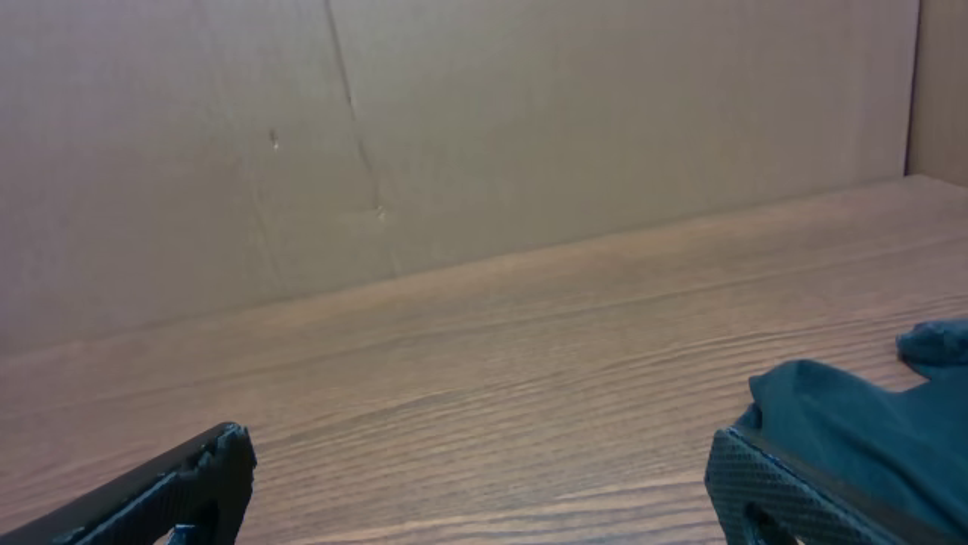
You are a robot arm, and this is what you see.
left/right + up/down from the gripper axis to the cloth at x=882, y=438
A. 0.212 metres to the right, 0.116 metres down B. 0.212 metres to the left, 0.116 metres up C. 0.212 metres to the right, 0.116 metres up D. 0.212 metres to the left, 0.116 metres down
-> A
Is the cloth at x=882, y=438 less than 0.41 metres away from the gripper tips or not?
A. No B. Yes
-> B
